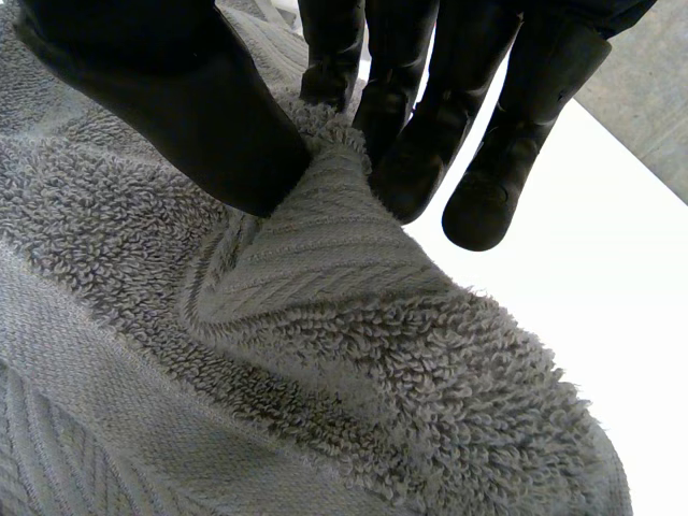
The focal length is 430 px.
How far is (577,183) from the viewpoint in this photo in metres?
0.47

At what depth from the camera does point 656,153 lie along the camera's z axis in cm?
60.5

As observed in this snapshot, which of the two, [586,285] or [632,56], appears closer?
[586,285]

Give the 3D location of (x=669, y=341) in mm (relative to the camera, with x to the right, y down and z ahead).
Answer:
(276, 73, 352)

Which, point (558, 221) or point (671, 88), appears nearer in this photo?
point (558, 221)

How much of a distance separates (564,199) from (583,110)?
12.23 inches

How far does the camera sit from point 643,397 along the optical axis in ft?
1.00

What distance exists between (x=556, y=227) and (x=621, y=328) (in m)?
0.11

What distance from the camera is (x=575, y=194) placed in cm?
45.7

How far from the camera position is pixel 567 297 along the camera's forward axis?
342mm

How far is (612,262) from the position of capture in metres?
0.40

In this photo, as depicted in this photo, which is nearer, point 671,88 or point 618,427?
point 618,427

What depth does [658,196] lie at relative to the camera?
552 millimetres

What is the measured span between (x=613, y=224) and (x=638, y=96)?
0.990 ft

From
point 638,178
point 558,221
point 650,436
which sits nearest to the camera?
point 650,436

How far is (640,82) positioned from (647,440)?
0.55m

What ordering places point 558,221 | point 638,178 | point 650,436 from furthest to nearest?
1. point 638,178
2. point 558,221
3. point 650,436

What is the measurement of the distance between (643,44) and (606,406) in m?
0.57

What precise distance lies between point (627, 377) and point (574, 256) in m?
0.11

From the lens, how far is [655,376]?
32.2 centimetres

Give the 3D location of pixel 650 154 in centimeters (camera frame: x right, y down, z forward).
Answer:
(45.3, -14.6, 61.1)

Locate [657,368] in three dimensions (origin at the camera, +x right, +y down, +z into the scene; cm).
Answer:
(24.8, 8.9, 32.8)

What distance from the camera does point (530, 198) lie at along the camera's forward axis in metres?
0.42
